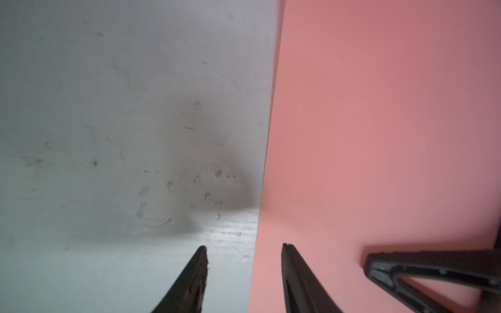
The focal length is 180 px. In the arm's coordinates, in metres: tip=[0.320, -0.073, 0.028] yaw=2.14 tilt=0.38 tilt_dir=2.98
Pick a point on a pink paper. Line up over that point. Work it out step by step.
Pink paper: at (383, 168)
Going straight down, the gripper lands at: (239, 229)
Offset right in the picture ≈ 0.098 m
Offset up in the picture ≈ 0.035 m
Picture right, in the arm's axes = (cos(yaw), sin(yaw)) = (cos(2.14), sin(2.14)) = (-0.539, 0.842)
Picture up, in the arm's axes = (-sin(yaw), cos(yaw)) = (-0.842, -0.539)
Move = offset right * picture right + offset up * picture up = 0.098 * (-0.539, 0.842) + 0.035 * (-0.842, -0.539) = (-0.082, 0.064) m
New position = tip + move = (0.320, -0.073) + (-0.082, 0.064) = (0.238, -0.009) m
Distance to move = sqrt((-0.082)^2 + 0.064^2) = 0.104 m
Lined up already (within 0.02 m)? 0.104 >= 0.02, so no
